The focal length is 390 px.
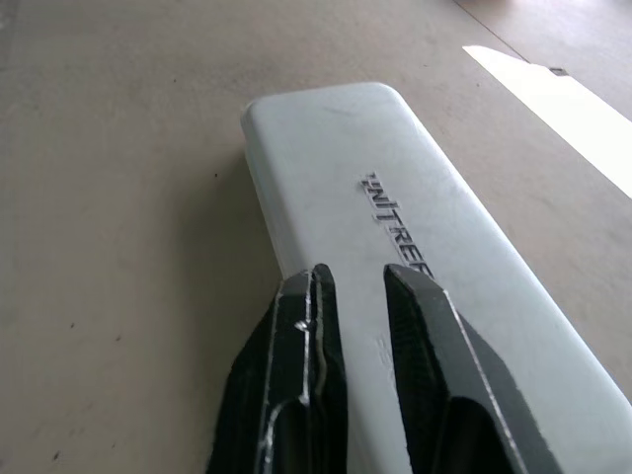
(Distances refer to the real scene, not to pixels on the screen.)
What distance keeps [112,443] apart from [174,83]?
0.663 feet

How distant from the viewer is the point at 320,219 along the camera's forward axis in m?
0.14

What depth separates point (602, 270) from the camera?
0.567ft

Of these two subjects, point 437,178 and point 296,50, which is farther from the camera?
point 296,50

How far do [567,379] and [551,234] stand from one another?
0.09 m

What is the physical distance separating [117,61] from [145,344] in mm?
199

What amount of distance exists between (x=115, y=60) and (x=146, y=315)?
0.19m

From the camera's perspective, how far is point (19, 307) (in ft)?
0.49

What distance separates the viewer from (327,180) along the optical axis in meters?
0.16

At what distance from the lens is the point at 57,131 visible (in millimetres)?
210

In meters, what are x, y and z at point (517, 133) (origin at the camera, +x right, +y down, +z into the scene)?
(0.123, -0.062, 0.230)

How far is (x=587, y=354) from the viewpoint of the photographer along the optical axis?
121 millimetres

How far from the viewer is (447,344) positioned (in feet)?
0.21

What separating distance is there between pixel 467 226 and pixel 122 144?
0.581 feet

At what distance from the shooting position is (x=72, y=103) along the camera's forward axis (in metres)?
0.22

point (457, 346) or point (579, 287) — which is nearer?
point (457, 346)

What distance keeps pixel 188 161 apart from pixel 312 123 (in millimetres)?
69

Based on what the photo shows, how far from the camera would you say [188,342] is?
14.5cm

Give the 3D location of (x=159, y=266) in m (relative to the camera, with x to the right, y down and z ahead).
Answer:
(-0.064, 0.012, 0.164)

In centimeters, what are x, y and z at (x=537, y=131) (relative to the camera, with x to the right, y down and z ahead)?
(13.8, -6.5, 23.4)

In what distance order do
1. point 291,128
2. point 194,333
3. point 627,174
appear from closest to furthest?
point 194,333, point 291,128, point 627,174

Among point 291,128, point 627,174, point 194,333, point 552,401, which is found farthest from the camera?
point 627,174
